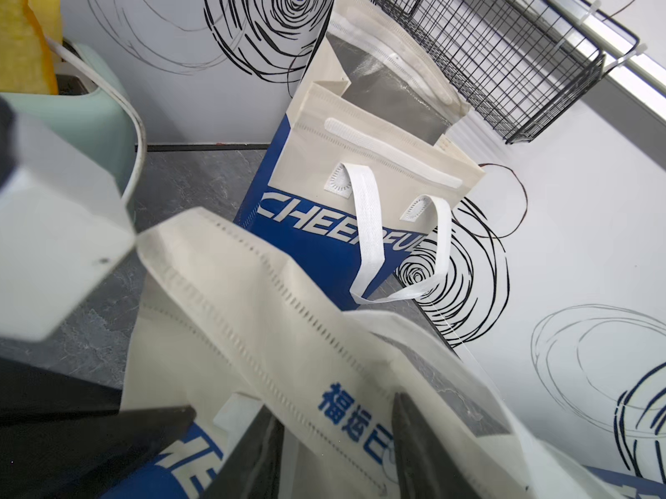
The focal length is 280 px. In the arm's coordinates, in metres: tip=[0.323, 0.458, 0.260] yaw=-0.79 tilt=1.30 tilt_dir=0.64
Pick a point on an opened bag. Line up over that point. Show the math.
Opened bag: at (379, 174)
Going straight down, the gripper lands at: (340, 407)
Offset right in the image ~ 0.038 m
Offset up in the image ~ 0.178 m
Image right, in the arm's axes = (cos(yaw), sin(yaw)) = (cos(-0.79), sin(-0.79)) = (0.704, -0.710)
Image up, in the arm's axes = (-sin(yaw), cos(yaw)) = (0.710, 0.704)
Move = offset right * image right + offset up * image up = 0.038 * (0.704, -0.710) + 0.178 * (0.710, 0.704) = (0.153, 0.098) m
Goal = tip + move = (0.323, 0.458) + (0.153, 0.098) = (0.476, 0.556) m
Length of the move = sqrt(0.153**2 + 0.098**2) = 0.182 m
Lined up before the move (within 0.02 m)? 0.182 >= 0.02, so no
